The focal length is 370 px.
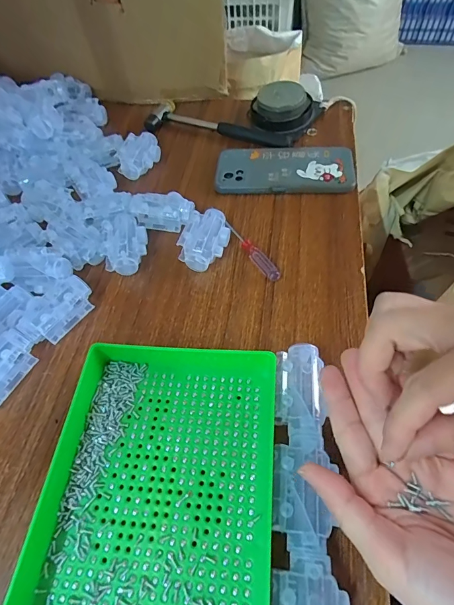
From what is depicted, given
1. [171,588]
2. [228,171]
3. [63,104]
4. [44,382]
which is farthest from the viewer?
[63,104]

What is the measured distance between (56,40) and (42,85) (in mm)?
78

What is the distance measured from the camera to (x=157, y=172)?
0.476 meters

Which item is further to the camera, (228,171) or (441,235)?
(441,235)

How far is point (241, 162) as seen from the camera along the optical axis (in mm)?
453

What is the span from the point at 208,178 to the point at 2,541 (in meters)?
0.407

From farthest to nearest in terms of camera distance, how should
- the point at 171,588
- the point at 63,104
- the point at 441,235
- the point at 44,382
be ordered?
the point at 441,235
the point at 63,104
the point at 44,382
the point at 171,588

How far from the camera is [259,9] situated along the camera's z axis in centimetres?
152.9

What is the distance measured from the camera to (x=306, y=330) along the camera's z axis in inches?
13.07

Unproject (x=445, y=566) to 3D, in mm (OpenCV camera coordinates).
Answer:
(100, 120, 168)

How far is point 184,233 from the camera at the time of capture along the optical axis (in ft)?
1.205

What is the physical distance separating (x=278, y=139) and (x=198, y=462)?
1.312 feet

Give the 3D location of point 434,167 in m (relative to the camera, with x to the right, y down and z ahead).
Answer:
(0.342, -0.222, 0.605)

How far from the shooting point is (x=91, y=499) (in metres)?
0.254

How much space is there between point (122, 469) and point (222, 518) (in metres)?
0.078

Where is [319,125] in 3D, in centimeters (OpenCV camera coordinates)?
(12.8, -24.3, 50.3)

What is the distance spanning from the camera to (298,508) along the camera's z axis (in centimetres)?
23.4

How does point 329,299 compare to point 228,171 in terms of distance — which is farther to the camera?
point 228,171

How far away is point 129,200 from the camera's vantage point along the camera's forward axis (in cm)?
41.4

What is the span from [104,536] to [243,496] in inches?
3.73

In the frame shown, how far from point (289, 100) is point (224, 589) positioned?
517 mm

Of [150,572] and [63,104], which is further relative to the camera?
[63,104]

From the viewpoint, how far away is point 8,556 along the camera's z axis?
24.9cm
